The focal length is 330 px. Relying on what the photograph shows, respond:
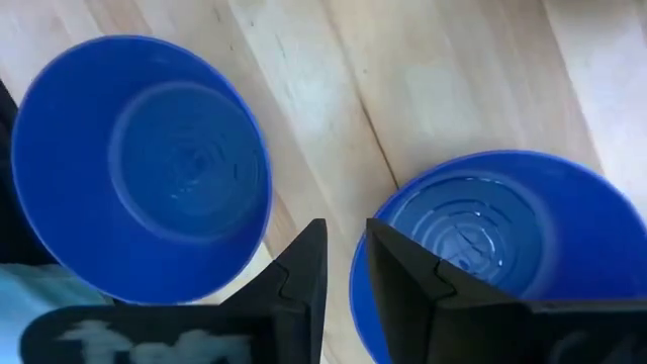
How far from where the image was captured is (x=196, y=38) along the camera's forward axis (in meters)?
0.170

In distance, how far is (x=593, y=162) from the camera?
0.522 feet

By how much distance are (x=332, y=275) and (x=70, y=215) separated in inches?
5.52

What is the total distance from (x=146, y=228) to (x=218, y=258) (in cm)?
5.4

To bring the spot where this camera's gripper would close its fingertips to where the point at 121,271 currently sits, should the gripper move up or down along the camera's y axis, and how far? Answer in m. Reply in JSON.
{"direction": "down", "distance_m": 0.027}

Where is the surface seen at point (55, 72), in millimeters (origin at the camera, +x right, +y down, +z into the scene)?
(-112, -46, 136)

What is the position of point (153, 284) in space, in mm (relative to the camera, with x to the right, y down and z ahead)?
(-86, 51, 166)

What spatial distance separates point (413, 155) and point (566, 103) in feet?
0.245

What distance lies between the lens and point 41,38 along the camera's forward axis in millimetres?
181

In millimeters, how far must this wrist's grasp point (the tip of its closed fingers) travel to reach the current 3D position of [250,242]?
67

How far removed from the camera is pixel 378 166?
172mm

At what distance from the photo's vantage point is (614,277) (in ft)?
0.478

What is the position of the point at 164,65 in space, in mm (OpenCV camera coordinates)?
(-76, -57, 157)

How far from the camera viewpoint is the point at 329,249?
0.608ft

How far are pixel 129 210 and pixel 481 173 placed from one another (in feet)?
0.636

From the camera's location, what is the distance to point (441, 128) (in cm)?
16.5

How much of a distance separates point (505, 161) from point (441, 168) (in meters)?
0.029

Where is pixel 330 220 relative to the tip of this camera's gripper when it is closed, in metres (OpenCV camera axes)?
(-0.007, 0.002, 0.073)

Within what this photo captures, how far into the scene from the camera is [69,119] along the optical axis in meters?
0.158

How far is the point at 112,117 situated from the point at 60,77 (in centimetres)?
3.8

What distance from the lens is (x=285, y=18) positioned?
0.534ft

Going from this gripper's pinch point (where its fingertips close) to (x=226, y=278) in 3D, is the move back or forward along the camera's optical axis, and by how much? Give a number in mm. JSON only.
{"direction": "forward", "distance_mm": 40}
